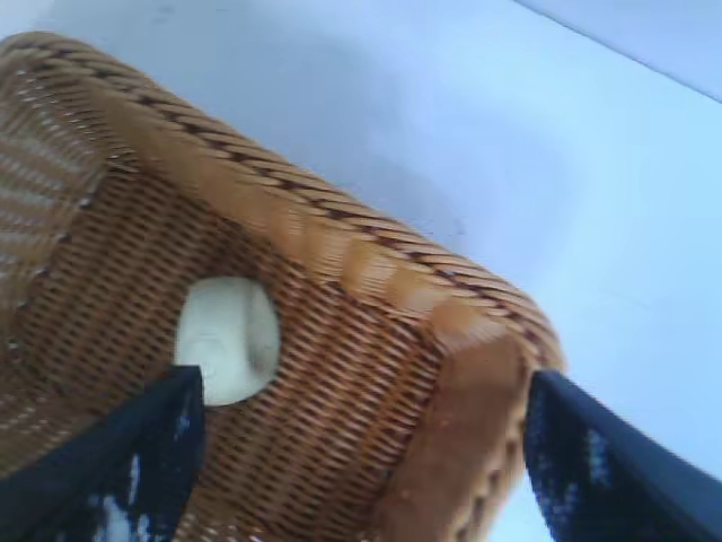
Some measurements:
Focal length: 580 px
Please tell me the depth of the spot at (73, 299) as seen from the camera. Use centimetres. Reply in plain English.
In this image, the depth of the spot at (73, 299) is roughly 31.5 cm.

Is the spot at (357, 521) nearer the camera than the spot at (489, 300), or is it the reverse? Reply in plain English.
Looking at the spot at (357, 521) and the spot at (489, 300), what sits nearer the lens is the spot at (489, 300).

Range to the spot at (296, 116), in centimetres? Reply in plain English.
Seen from the camera, the spot at (296, 116) lies at a depth of 32.9 cm.

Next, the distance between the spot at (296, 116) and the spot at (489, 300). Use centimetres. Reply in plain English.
Measured point to point, the spot at (296, 116) and the spot at (489, 300) are 16.5 cm apart.

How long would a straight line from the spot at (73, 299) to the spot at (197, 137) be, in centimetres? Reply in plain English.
From the spot at (73, 299) to the spot at (197, 137) it is 14.1 cm.

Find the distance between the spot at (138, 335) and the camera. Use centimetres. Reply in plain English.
Relative to the camera, the spot at (138, 335) sits at a depth of 31.1 cm.

